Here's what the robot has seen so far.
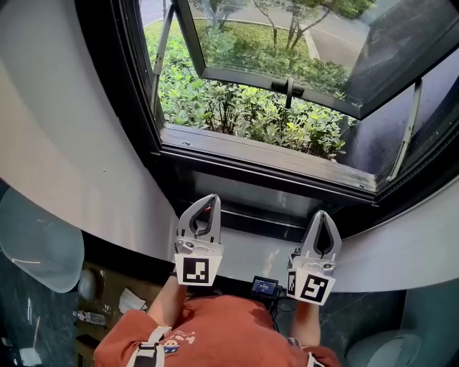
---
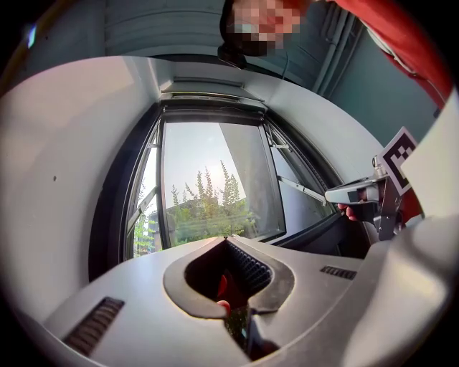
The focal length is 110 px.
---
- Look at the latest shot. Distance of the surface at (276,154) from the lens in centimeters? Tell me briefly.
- Roughly 66.3 cm from the viewpoint.
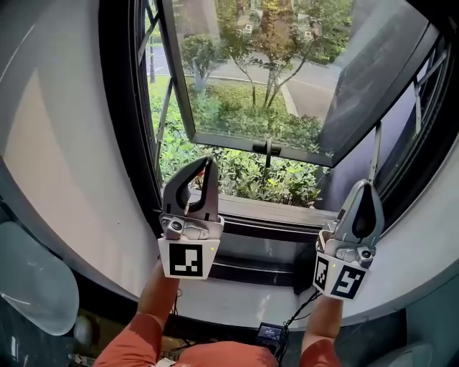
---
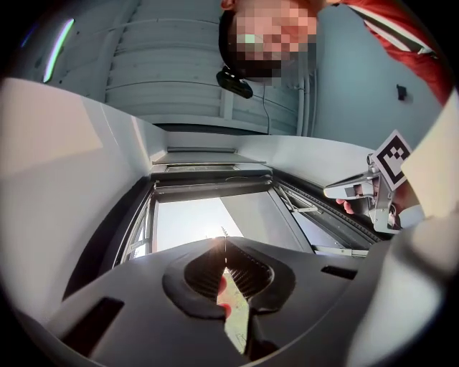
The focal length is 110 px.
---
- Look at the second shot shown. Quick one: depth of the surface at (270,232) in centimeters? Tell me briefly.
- I'd say 60.7 cm.
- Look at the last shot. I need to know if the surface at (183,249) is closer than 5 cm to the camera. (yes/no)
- No
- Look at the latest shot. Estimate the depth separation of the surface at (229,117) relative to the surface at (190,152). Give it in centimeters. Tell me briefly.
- 20.6 cm more distance.
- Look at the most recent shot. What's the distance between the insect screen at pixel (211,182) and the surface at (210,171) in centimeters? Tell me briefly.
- 6.4 cm or so.
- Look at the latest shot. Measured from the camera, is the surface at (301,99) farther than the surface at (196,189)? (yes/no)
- Yes
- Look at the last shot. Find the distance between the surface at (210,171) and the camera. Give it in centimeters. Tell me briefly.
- About 55.1 cm.
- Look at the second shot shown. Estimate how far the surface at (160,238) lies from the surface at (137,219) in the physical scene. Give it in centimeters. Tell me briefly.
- Around 20.5 cm.
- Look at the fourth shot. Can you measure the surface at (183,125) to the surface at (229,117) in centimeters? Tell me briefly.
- About 57.2 cm apart.
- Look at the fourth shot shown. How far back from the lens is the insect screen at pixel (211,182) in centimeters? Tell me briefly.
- It's about 52.9 cm away.
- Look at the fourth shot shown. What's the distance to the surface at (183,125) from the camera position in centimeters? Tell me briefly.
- Roughly 111.9 cm.
